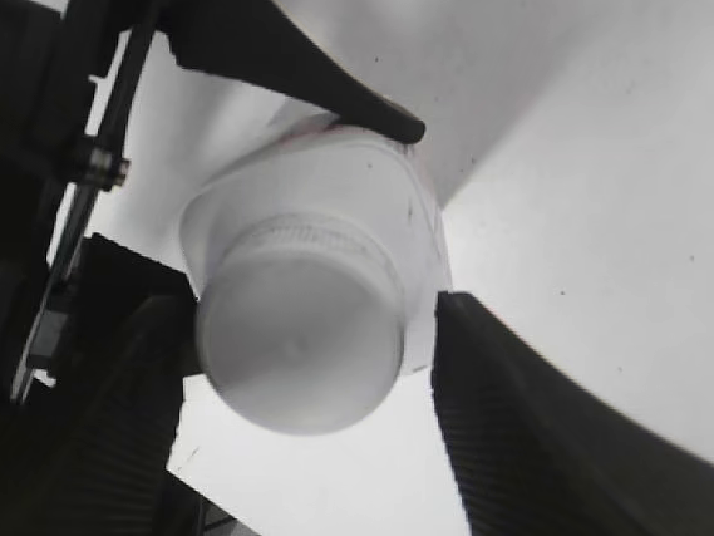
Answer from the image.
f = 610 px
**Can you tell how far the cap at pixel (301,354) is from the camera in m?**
That's 0.113 metres.

